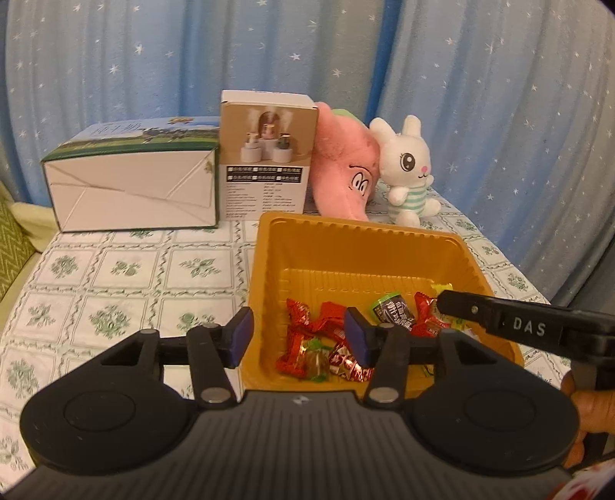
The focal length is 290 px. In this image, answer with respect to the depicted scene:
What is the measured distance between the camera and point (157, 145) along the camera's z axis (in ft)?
1.06

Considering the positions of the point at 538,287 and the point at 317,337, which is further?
the point at 538,287

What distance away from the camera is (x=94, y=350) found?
0.715 ft

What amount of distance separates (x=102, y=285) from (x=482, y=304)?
37.3cm

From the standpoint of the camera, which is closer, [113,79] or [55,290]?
[55,290]

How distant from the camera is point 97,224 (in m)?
0.34

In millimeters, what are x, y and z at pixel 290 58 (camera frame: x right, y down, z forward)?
(-21, -410, 543)

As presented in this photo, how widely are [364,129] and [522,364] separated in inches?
15.75

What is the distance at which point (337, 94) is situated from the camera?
0.53 meters

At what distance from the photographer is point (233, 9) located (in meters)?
0.46

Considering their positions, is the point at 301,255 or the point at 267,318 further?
the point at 301,255

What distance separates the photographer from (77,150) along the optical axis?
0.29m

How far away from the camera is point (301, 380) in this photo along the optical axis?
0.24m

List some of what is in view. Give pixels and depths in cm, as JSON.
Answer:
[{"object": "white rabbit plush", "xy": [407, 169], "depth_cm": 41.4}, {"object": "floral tablecloth", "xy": [115, 277], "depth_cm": 29.6}, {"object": "orange plastic tray", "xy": [346, 239], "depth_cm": 33.6}, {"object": "pink plush", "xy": [346, 173], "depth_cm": 42.8}, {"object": "green-wrapped candy", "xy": [315, 360], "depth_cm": 23.9}, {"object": "brown product box", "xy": [265, 173], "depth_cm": 39.4}]

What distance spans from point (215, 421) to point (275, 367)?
0.20m

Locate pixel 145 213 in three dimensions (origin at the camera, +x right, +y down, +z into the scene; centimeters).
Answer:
(-21.7, -4.2, 36.0)

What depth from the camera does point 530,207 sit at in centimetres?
75.7

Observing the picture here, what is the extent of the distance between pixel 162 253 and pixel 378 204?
38.0 cm
